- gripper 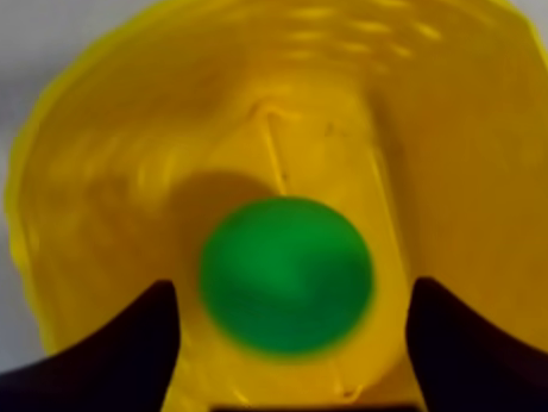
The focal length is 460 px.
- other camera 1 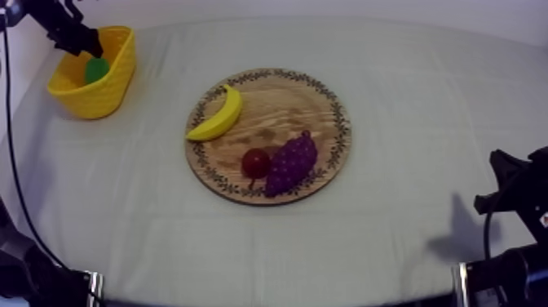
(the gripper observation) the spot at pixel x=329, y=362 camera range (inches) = 9.4
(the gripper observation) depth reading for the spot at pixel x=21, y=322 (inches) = 9.9
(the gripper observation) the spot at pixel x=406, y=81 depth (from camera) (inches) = 7.3
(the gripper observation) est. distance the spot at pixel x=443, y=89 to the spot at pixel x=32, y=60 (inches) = 8.7
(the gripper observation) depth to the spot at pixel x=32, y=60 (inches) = 9.2
